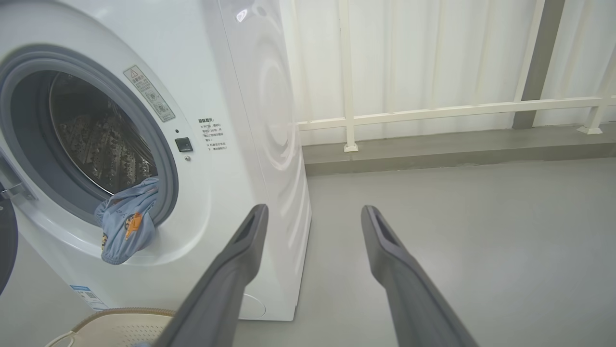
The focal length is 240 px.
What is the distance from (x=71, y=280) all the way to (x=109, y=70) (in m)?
0.555

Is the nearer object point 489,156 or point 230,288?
point 230,288

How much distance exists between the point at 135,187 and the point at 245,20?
0.403m

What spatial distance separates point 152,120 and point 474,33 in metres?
1.262

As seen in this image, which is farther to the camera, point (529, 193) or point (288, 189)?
point (529, 193)

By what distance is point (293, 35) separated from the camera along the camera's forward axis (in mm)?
1042

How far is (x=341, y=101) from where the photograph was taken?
1.172 m

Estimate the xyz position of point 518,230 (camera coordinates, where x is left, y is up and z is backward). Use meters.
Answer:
(-0.645, -0.119, -0.707)

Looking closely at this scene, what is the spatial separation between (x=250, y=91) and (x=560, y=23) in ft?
4.456

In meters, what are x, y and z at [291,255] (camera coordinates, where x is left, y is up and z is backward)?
(0.040, -0.153, -0.565)

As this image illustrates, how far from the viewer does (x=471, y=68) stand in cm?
104.4

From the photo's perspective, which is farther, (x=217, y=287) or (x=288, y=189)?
(x=288, y=189)

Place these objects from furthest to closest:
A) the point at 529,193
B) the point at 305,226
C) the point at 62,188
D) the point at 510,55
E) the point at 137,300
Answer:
the point at 510,55 > the point at 529,193 > the point at 305,226 > the point at 137,300 > the point at 62,188

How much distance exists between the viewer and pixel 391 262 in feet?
0.250

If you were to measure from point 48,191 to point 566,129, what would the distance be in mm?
1925

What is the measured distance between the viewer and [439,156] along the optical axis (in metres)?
1.087

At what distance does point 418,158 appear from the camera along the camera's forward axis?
3.620 ft

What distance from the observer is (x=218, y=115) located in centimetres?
30.9

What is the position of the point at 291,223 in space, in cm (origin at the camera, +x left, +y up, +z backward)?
(4.1, -7.9, -58.3)

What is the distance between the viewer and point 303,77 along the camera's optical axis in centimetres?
113.0

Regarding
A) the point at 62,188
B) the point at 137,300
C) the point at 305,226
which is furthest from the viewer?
the point at 305,226

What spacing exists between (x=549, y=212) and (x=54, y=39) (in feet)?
4.108

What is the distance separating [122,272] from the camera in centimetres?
51.2
